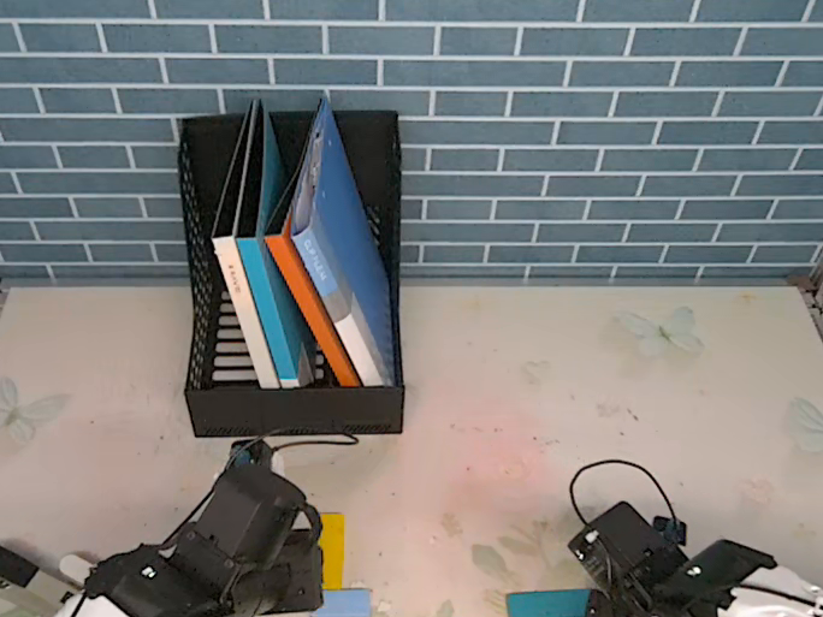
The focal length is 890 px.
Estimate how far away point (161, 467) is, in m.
1.07
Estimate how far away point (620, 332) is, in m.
1.20
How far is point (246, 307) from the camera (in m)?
0.91
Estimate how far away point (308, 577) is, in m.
0.73
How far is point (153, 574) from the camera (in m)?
0.59
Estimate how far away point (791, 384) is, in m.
1.14
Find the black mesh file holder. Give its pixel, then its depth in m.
(220, 386), 1.097 m
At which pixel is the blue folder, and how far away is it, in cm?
(341, 245), 104.5 cm
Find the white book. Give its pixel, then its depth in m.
(231, 256), 0.860 m
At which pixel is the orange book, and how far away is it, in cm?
(288, 256), 87.8 cm
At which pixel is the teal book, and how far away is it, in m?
(272, 288), 0.898 m
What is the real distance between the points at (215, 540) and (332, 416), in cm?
42.7
